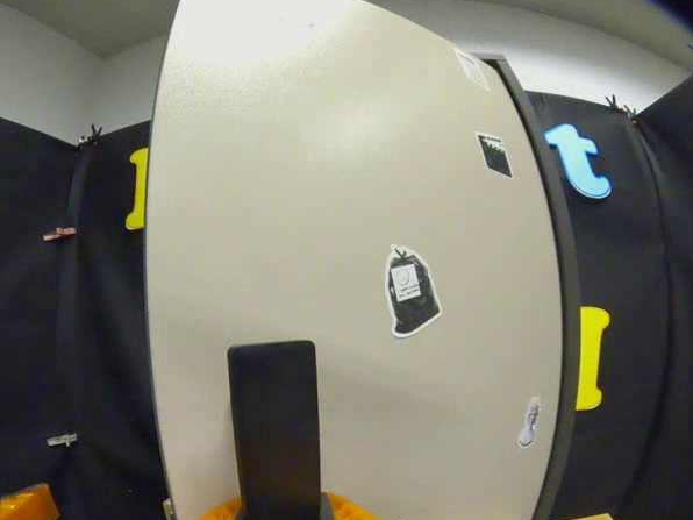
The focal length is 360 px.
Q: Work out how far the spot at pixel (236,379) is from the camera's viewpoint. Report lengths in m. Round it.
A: 0.10
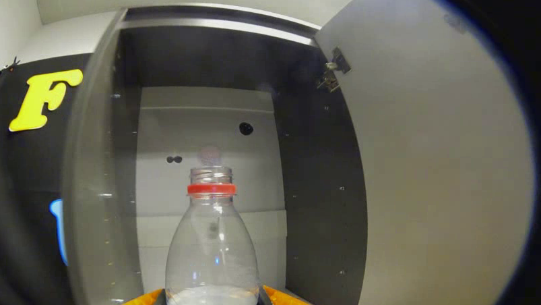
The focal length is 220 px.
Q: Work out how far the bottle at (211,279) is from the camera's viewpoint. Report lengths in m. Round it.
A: 0.09
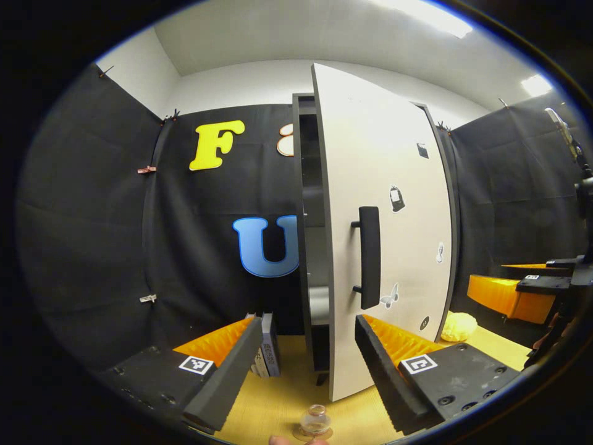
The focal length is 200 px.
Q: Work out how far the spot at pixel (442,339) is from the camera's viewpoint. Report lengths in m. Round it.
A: 0.53
